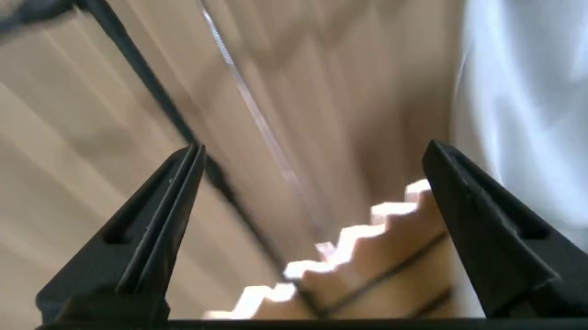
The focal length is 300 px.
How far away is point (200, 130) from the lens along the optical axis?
73.9 centimetres

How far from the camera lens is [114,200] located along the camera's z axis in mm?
720

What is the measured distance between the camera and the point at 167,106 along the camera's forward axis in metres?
0.402

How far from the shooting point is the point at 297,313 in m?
1.038
